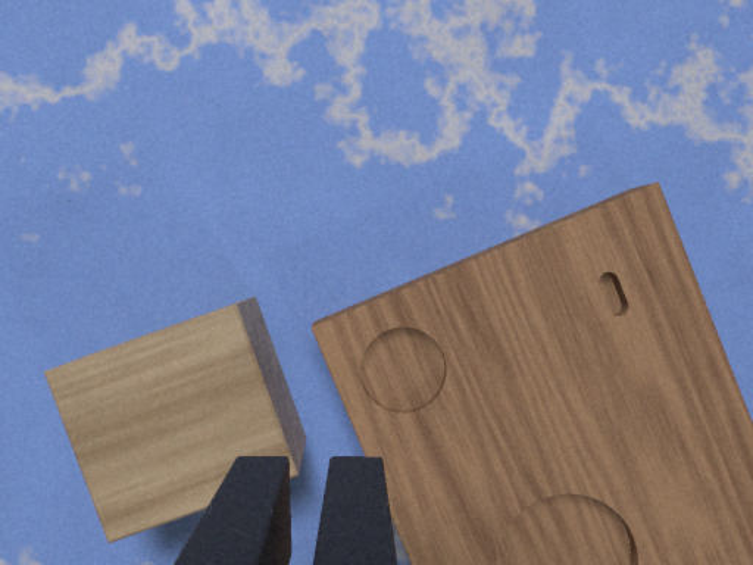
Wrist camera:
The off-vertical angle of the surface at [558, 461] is 90°.
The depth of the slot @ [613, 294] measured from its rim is 0.5 cm.
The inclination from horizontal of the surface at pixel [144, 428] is 0°.
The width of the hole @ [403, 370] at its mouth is 2.3 cm.
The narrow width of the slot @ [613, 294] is 0.5 cm.
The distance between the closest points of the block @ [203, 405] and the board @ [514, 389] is 1.3 cm.
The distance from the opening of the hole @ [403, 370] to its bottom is 0.3 cm.
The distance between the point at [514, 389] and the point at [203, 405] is 7.9 cm.
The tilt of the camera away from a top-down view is 3°.
